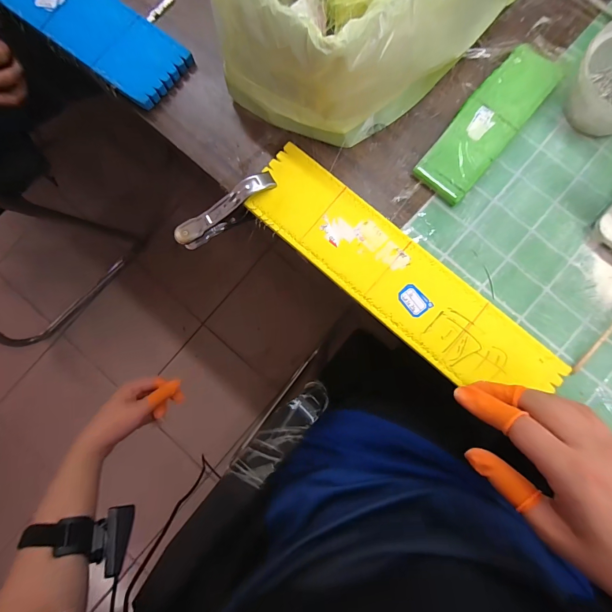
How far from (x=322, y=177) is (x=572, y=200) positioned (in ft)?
0.84

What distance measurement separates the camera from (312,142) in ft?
1.21

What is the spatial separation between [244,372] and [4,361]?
0.69m

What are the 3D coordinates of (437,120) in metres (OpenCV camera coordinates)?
(0.139, -0.196, 0.366)

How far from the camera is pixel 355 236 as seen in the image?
0.34 metres

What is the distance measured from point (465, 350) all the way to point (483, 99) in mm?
256

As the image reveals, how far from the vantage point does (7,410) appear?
42.13 inches

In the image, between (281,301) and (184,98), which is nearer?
(184,98)

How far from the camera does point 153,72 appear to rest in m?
0.37

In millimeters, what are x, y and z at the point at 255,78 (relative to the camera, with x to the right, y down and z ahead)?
(-47, -210, 319)

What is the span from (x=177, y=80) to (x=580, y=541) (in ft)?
1.72

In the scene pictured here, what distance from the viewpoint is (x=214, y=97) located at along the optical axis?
37.9 centimetres

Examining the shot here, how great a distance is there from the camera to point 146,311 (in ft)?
3.41

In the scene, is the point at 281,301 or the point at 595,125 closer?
the point at 595,125

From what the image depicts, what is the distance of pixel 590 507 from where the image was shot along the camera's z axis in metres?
0.21

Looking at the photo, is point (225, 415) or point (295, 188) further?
point (225, 415)

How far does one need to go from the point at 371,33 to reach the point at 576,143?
0.25 metres

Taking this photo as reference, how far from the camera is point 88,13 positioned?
14.80 inches

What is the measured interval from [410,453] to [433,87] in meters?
0.40

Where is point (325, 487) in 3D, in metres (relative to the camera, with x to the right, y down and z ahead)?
(0.021, 0.201, 0.383)

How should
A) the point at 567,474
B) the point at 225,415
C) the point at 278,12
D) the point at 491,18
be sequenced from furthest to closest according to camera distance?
the point at 225,415
the point at 491,18
the point at 278,12
the point at 567,474

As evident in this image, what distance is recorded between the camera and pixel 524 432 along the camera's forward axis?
241 millimetres

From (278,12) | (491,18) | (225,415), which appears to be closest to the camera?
(278,12)
